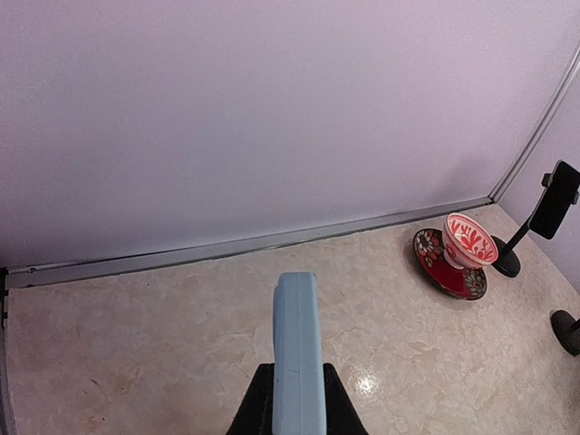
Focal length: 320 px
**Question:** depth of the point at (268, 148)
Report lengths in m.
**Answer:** Around 0.349 meters.

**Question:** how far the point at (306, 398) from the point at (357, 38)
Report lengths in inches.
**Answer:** Looks like 13.1 inches.

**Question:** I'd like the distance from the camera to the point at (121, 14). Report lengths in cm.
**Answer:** I'd estimate 18.2 centimeters.

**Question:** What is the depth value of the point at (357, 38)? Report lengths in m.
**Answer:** 0.296 meters.

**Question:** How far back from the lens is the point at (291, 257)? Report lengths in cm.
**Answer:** Estimated at 41.8 centimeters.

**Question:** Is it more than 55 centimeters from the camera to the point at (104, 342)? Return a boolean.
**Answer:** false

